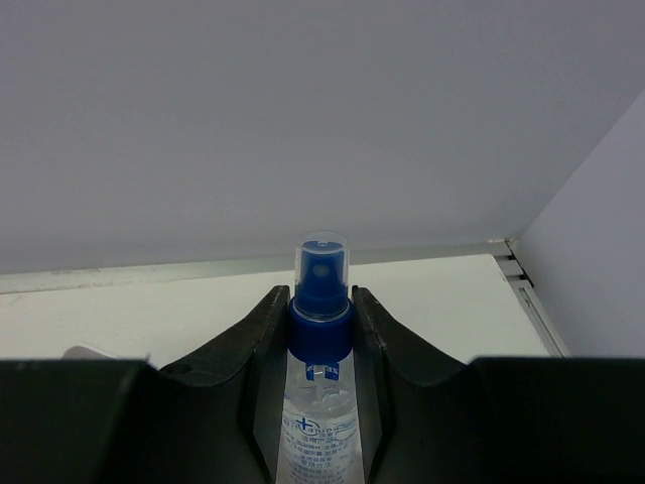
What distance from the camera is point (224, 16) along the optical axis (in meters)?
0.233

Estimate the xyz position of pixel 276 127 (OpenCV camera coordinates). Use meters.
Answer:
(-0.032, -0.086, 0.305)

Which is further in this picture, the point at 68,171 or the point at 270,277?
the point at 270,277

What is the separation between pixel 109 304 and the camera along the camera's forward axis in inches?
14.11

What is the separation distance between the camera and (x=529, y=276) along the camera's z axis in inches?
19.16

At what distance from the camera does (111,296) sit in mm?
363

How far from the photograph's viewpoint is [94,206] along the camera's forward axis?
0.330m

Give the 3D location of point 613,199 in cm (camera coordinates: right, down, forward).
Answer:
(29.1, -4.1, 38.8)

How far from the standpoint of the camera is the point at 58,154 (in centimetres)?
28.4

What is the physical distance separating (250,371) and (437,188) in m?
0.364

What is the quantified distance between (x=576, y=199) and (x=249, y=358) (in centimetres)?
46.1

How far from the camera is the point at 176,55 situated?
0.245 metres

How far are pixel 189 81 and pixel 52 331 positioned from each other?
24.2 centimetres

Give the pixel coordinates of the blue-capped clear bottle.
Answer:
(320, 319)

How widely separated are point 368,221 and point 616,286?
25.4 centimetres

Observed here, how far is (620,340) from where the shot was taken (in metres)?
0.388

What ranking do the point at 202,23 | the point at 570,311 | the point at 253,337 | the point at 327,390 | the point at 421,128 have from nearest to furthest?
the point at 253,337, the point at 327,390, the point at 202,23, the point at 421,128, the point at 570,311
